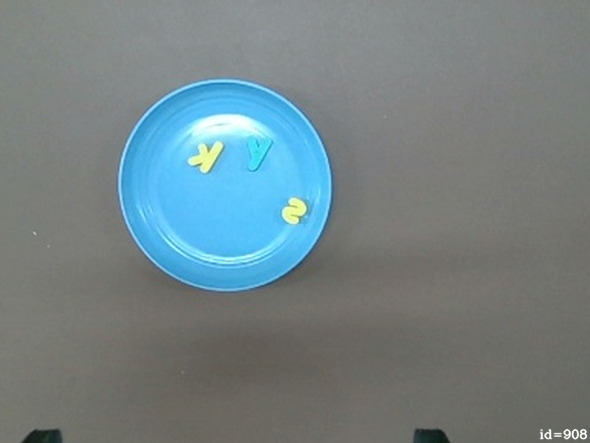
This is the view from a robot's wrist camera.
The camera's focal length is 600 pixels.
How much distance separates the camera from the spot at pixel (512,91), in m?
0.566 m
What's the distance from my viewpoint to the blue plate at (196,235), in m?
0.571 m
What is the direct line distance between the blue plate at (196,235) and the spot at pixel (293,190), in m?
0.102 m
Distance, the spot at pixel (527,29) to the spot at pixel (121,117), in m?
0.391 m
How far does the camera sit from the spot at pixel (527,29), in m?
0.558 m
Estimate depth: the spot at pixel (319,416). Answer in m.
0.609 m
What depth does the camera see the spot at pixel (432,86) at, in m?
0.563 m
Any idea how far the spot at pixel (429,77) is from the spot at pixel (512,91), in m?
0.080 m
